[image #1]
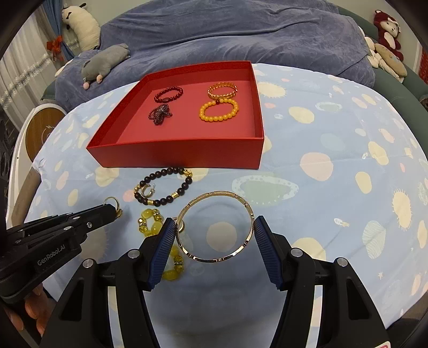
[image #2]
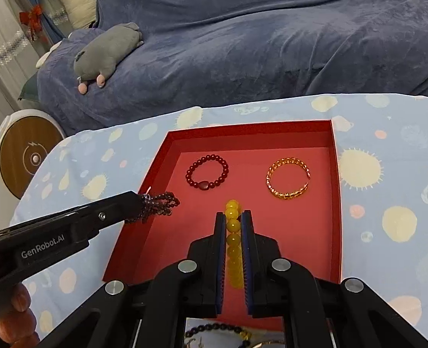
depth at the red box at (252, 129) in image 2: 31.5 centimeters
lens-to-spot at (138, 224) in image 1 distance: 17.2 centimeters
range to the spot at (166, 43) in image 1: 87.2 centimeters
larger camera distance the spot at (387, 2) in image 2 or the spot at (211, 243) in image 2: the spot at (387, 2) in image 2
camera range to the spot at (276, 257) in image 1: 7.5 centimeters
